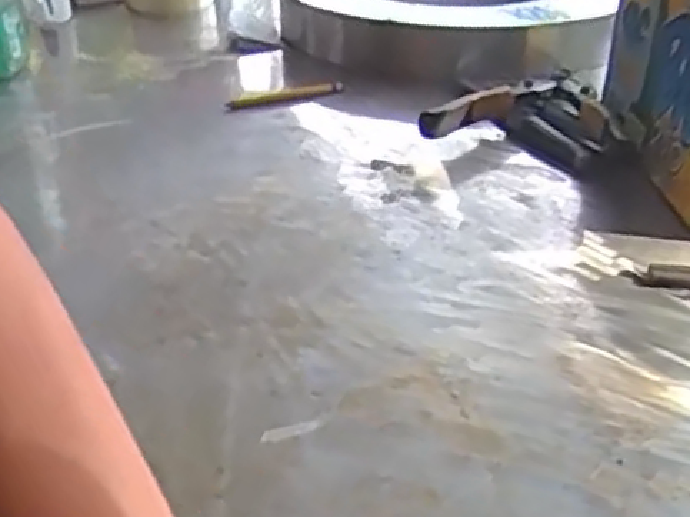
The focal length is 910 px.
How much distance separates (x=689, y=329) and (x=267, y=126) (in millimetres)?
426

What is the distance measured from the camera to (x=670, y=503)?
1.514 feet

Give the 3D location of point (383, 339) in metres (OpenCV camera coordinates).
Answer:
(0.025, 0.052, 0.581)

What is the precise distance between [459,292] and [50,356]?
0.394 metres

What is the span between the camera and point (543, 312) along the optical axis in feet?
2.009

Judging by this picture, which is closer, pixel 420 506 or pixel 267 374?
pixel 420 506

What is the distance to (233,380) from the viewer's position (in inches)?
21.53

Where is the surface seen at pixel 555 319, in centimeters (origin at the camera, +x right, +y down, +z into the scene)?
(14.1, 4.1, 60.5)

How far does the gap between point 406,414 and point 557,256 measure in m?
0.208

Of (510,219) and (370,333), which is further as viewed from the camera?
(510,219)

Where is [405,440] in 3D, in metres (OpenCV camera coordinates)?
(0.034, 0.102, 0.502)

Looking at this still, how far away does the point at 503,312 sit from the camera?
2.006 ft

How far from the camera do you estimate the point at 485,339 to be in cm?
58.2

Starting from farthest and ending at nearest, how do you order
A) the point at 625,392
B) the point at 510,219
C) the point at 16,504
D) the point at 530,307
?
1. the point at 510,219
2. the point at 530,307
3. the point at 625,392
4. the point at 16,504

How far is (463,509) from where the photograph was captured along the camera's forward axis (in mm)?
455

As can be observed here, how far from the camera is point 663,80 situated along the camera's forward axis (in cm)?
75.8

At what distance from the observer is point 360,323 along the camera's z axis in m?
0.593

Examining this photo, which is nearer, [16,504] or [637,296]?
[16,504]

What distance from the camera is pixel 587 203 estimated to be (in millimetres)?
740

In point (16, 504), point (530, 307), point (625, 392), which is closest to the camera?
point (16, 504)

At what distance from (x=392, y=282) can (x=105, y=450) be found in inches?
15.14

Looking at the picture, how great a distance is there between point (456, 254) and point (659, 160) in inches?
8.20

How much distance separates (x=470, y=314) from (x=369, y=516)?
19.7cm
